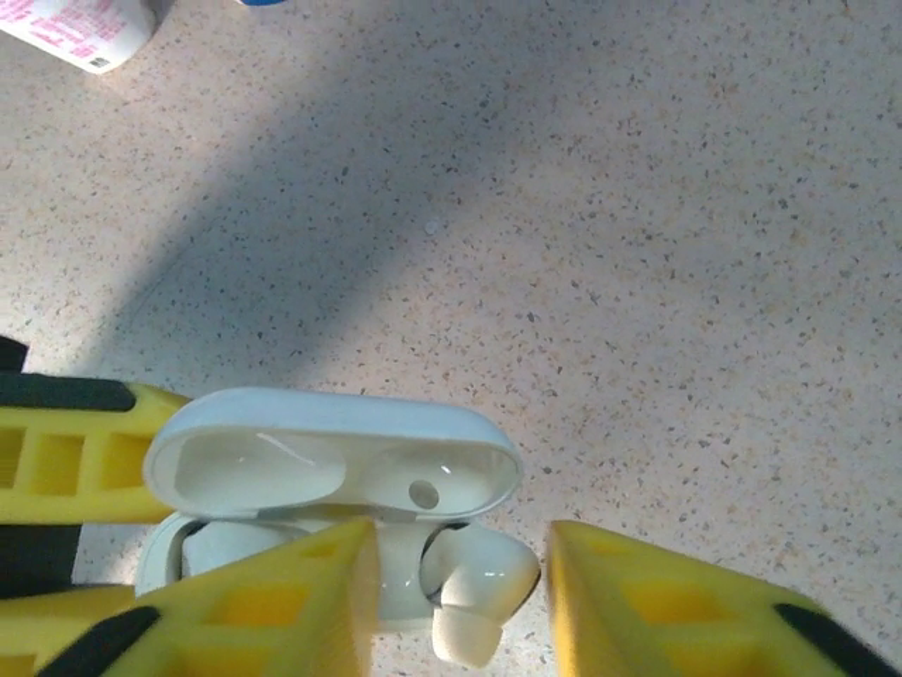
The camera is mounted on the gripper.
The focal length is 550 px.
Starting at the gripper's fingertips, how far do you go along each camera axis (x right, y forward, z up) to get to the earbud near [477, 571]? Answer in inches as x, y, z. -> (0.1, 0.1, -0.2)
